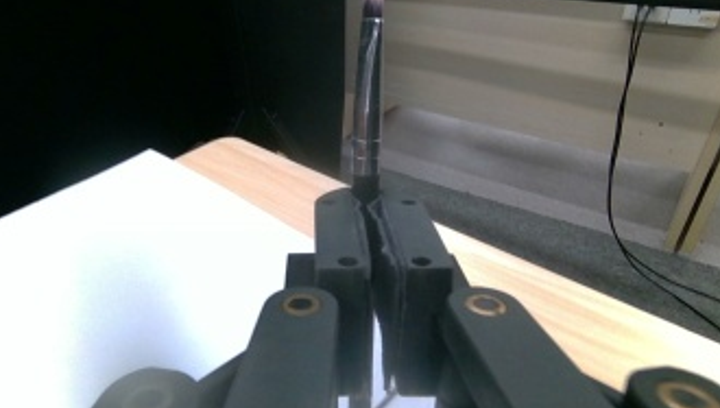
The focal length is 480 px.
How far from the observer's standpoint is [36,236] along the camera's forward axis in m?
0.39

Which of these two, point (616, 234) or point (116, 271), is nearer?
point (116, 271)

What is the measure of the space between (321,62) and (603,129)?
735mm

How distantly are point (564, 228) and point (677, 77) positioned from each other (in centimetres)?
50.5

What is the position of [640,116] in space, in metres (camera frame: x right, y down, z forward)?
(0.670, -0.210, 1.187)

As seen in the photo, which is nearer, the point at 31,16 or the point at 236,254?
the point at 236,254

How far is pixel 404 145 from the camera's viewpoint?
1876 mm

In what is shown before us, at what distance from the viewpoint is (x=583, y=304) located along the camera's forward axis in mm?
337

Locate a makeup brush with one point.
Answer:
[365, 103]

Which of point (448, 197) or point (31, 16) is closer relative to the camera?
point (31, 16)

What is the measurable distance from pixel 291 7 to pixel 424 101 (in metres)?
0.57

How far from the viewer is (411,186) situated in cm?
167.6

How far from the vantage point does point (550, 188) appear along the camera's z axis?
1556 mm

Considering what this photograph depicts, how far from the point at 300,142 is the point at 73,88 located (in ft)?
2.24

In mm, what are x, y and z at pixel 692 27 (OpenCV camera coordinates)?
(691, -370, 1037)

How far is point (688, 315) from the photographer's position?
1180 mm

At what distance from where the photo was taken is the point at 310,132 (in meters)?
1.36

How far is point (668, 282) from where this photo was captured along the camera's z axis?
126.4cm
